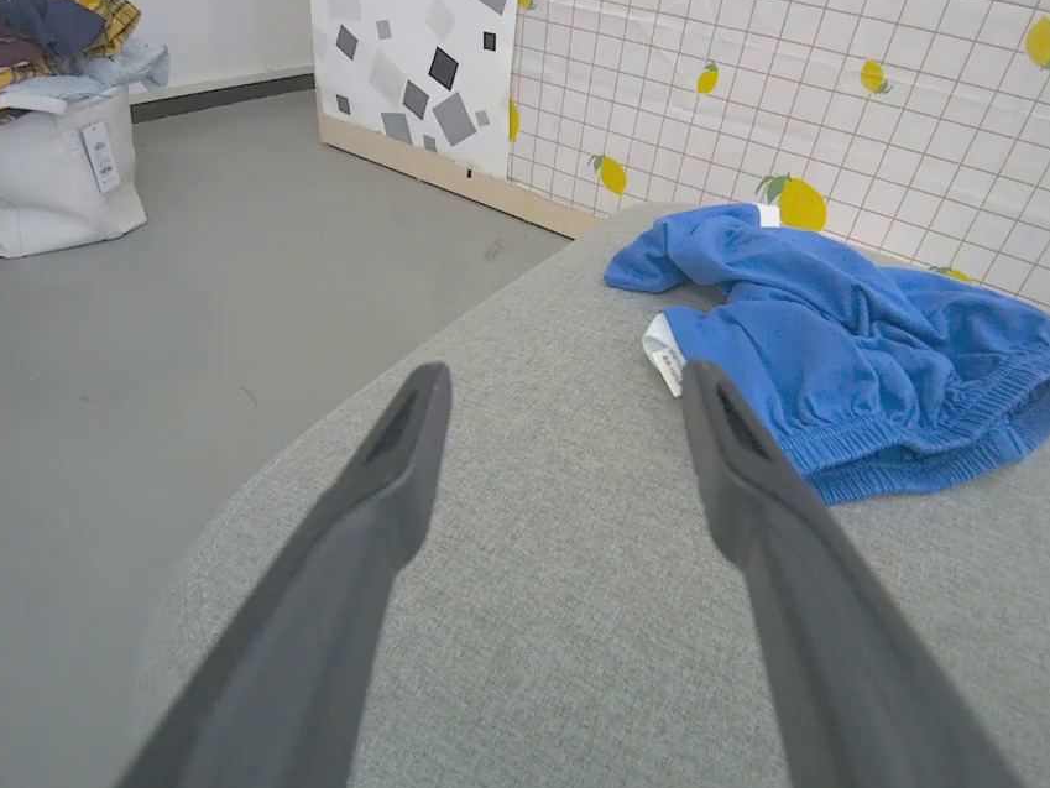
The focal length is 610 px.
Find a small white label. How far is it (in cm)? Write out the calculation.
Position in the image: (95, 139)
Opposite edges: (91, 123), (109, 189)
Span in the image = √((109 - 91)² + (189 - 123)²) = 68 px
Real span ≈ 10.8 cm
Distance = focal length × real span / span in the image = 610 × 10.8 / 68 = 96.9 cm
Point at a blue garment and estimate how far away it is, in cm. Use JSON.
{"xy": [898, 368], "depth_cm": 26.4}
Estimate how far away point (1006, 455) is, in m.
0.255
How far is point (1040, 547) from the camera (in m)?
0.242
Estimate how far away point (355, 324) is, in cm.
94.9
